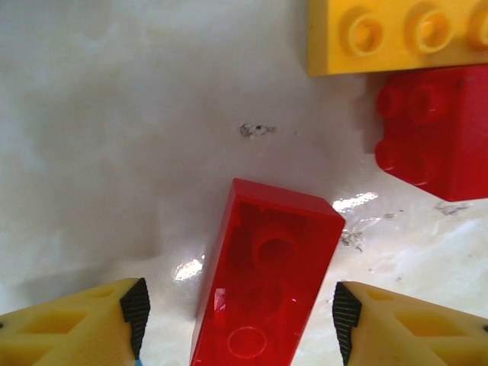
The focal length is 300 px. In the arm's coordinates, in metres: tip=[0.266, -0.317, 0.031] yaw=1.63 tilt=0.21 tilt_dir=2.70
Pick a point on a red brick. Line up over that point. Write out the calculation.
Red brick: at (264, 293)
Going straight down, the gripper lands at: (241, 295)
Offset right in the picture ≈ 0.006 m
Offset up in the picture ≈ 0.003 m
Picture right, in the arm's axes = (cos(yaw), sin(yaw)) = (cos(1.63), sin(1.63)) = (-0.059, 0.998)
Picture up, in the arm's axes = (-sin(yaw), cos(yaw)) = (-0.998, -0.059)
Move = offset right × picture right + offset up × picture up = 0.006 × (-0.059, 0.998) + 0.003 × (-0.998, -0.059) = (-0.003, 0.006) m
Goal = tip + move = (0.266, -0.317) + (-0.003, 0.006) = (0.263, -0.311) m
Length of the move = √((-0.003)² + 0.006²) = 0.007 m
Lined up already (within 0.02 m)? 0.007 < 0.02, so yes
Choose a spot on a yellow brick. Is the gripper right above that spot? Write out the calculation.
Yellow brick: at (396, 34)
Going straight down, the gripper lands at: (241, 295)
Offset right in the picture ≈ 0.037 m
Offset up in the picture ≈ 0.075 m
Picture right, in the arm's axes = (cos(yaw), sin(yaw)) = (cos(1.63), sin(1.63)) = (-0.059, 0.998)
Picture up, in the arm's axes = (-sin(yaw), cos(yaw)) = (-0.998, -0.059)
Move = offset right × picture right + offset up × picture up = 0.037 × (-0.059, 0.998) + 0.075 × (-0.998, -0.059) = (-0.077, 0.033) m
Goal = tip + move = (0.266, -0.317) + (-0.077, 0.033) = (0.189, -0.284) m
Length of the move = √((-0.077)² + 0.033²) = 0.084 m
Lined up (within 0.02 m)? 0.084 ≥ 0.02, so no
